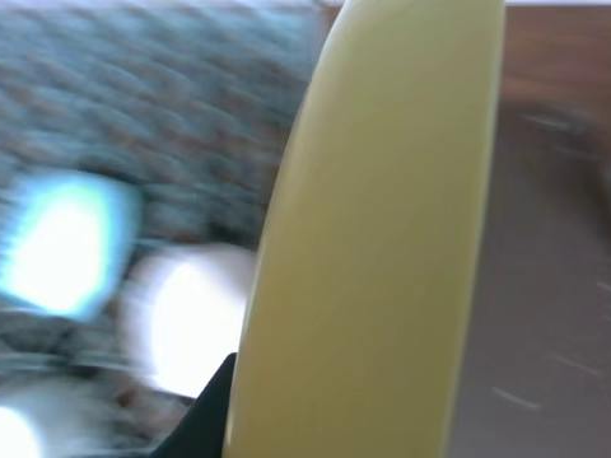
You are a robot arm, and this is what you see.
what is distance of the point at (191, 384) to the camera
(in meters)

0.312

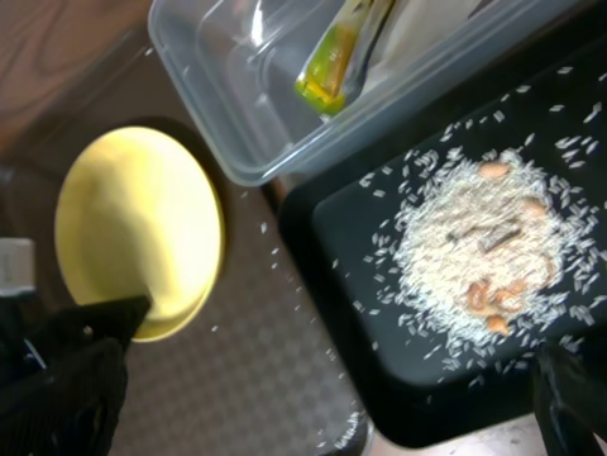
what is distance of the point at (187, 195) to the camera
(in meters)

0.359

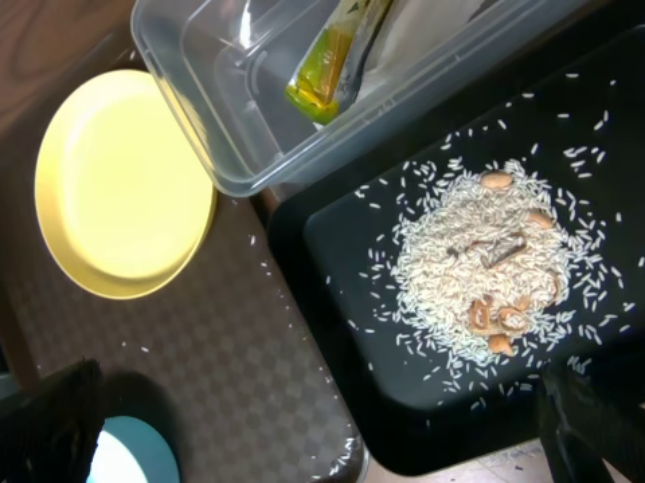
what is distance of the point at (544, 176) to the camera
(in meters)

0.261

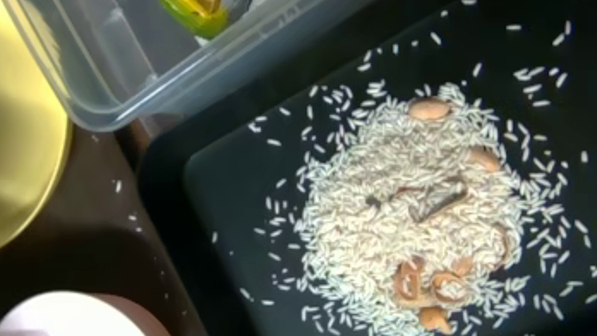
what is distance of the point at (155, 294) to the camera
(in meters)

0.312

